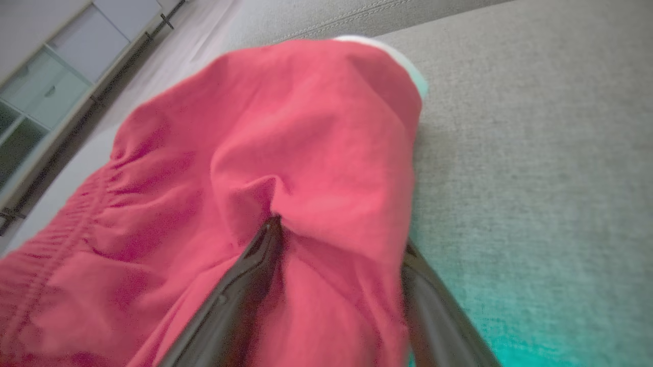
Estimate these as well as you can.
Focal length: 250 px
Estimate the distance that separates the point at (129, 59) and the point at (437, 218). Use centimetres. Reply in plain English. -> The Euclidean distance from the point at (129, 59) to the point at (437, 218) measures 310 cm.
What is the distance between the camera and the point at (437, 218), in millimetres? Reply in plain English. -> In camera coordinates, the point at (437, 218) has a depth of 94 mm.
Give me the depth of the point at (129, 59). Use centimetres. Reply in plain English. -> Looking through the camera, the point at (129, 59) is about 221 cm away.
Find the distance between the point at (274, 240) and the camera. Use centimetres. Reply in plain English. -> Seen from the camera, the point at (274, 240) lies at a depth of 9 cm.
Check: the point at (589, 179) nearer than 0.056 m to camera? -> no
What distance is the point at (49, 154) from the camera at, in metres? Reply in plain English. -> The depth of the point at (49, 154) is 1.53 m.
